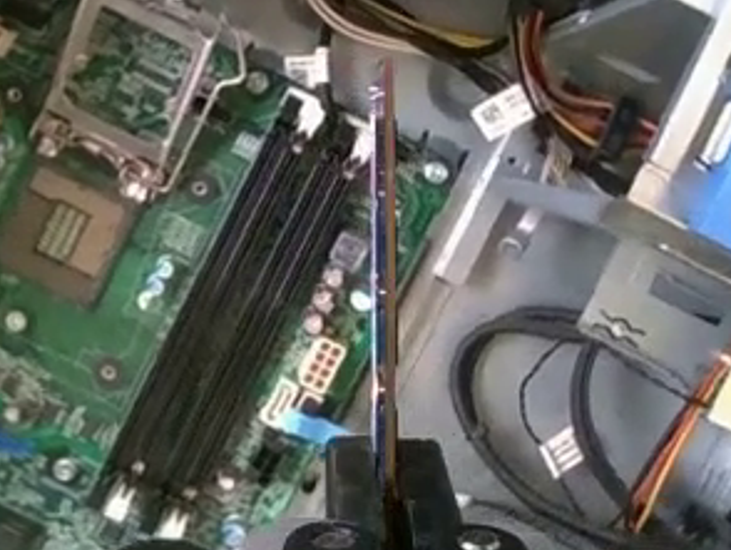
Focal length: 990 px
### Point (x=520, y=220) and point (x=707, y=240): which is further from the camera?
point (x=520, y=220)

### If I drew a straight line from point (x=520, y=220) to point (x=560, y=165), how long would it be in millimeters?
around 49 mm

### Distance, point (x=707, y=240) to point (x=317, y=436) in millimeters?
around 175 mm

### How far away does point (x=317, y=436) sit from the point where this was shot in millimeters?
around 349 mm

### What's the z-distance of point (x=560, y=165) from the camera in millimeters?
around 330 mm

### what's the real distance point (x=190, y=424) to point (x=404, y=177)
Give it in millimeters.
around 117 mm

